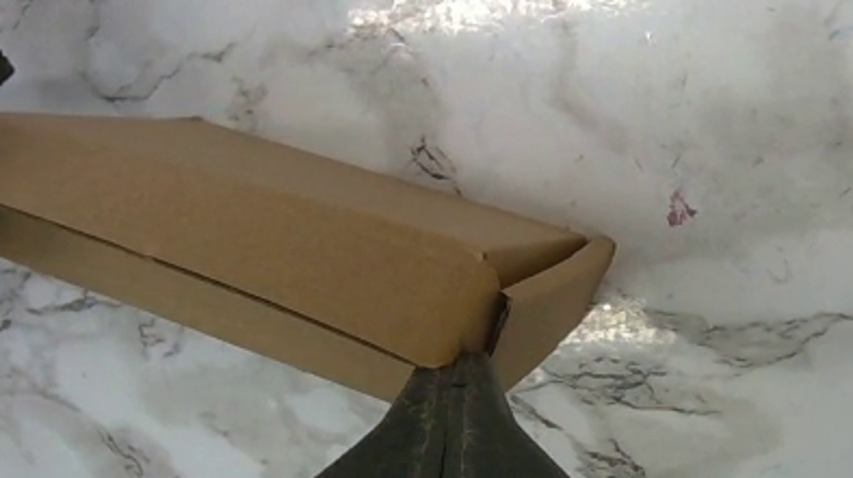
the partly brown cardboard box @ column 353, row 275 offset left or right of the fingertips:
1.8 centimetres left
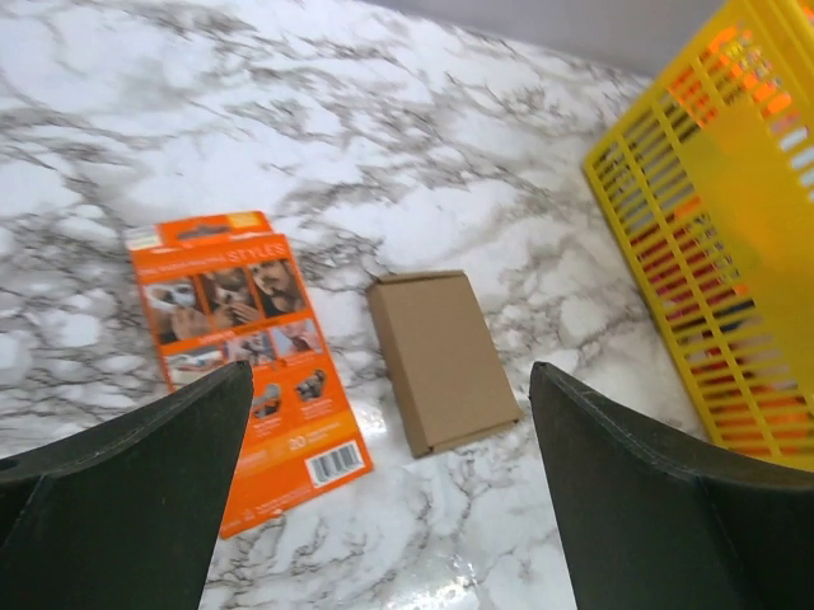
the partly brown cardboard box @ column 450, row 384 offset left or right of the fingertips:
3.6 centimetres right
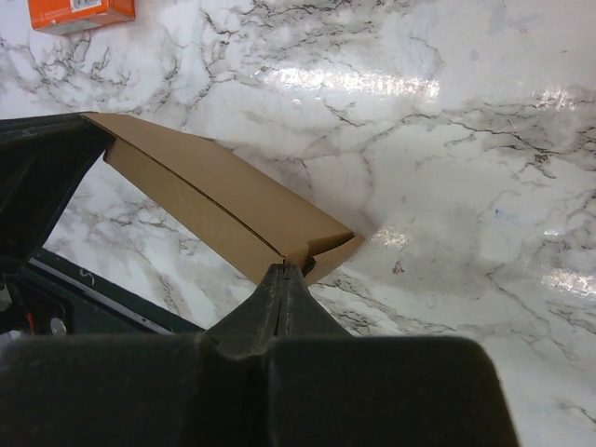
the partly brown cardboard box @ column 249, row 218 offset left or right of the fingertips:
1.7 centimetres left
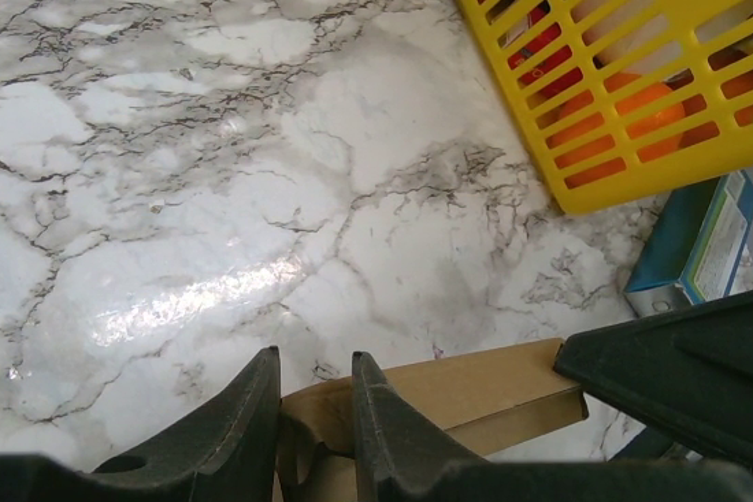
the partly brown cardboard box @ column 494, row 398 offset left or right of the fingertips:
5.6 centimetres right
